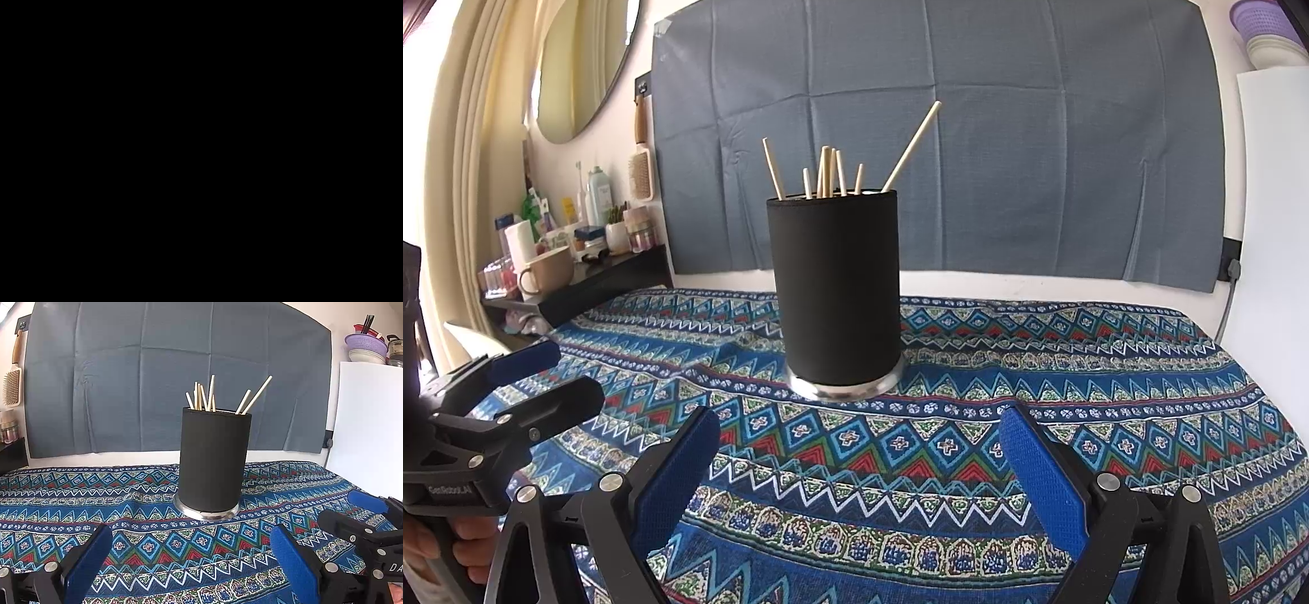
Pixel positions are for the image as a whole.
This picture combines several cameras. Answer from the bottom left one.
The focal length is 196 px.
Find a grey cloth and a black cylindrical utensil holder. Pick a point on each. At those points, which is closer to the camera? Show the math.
Grey cloth: pixel (178, 366), depth ~ 50.4 cm
Black cylindrical utensil holder: pixel (212, 461), depth ~ 27.2 cm
Compare the depths: 27.2 < 50.4
Closer: black cylindrical utensil holder
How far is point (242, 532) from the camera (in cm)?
27.3
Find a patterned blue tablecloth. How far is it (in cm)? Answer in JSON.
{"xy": [159, 566], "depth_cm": 20.6}
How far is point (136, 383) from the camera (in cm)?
49.5
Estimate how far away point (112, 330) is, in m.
0.414
